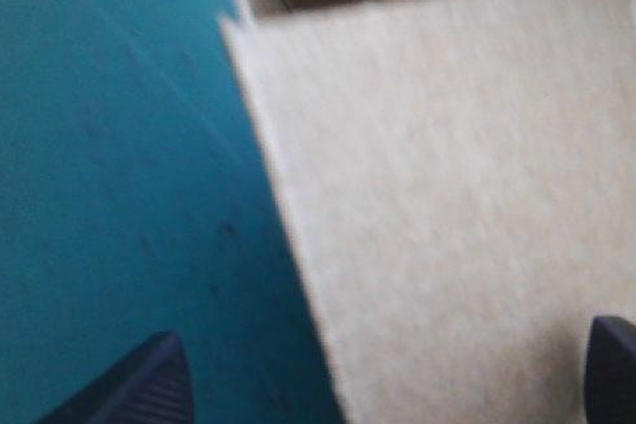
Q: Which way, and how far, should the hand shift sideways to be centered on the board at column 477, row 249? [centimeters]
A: right by 1.5 cm
